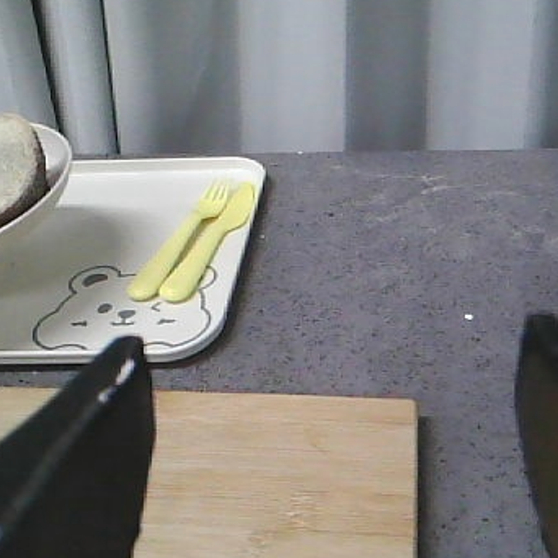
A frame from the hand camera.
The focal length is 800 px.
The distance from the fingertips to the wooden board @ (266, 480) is 29.2 centimeters.
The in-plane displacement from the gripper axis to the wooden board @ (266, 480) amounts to 3.2 centimeters left and 20.3 centimeters down.
